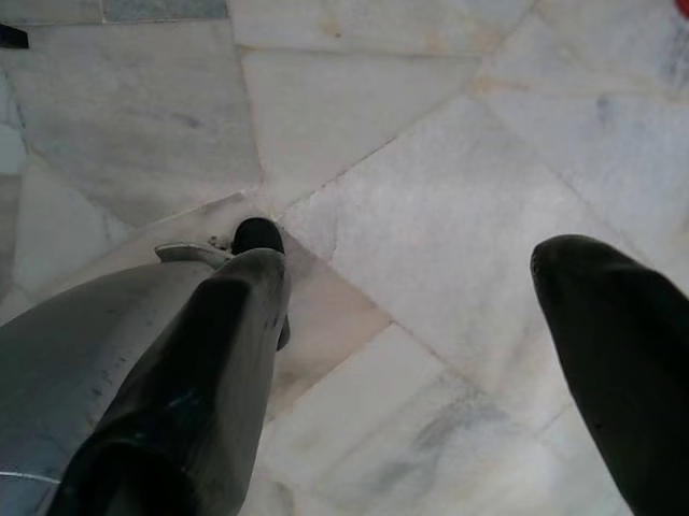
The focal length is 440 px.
Seen from the camera, pixel (121, 255) lies at a depth of 62.3 cm.
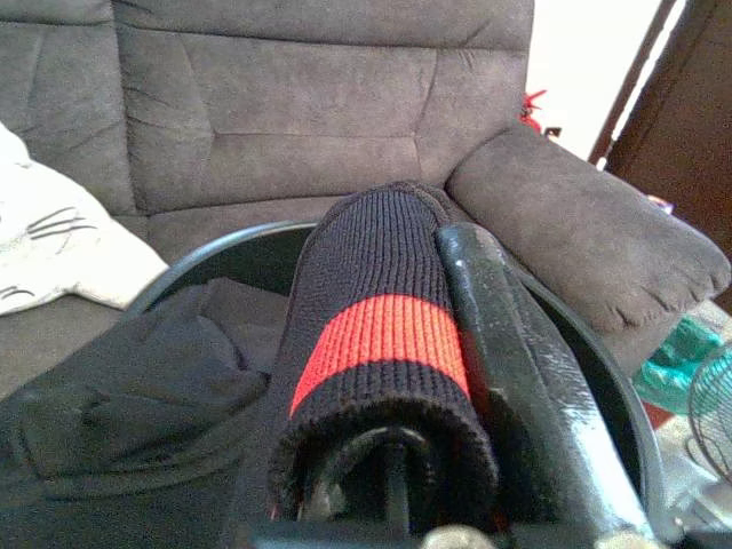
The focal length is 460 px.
Seen from the camera, pixel (73, 305) lies at a depth of 63.3 cm.
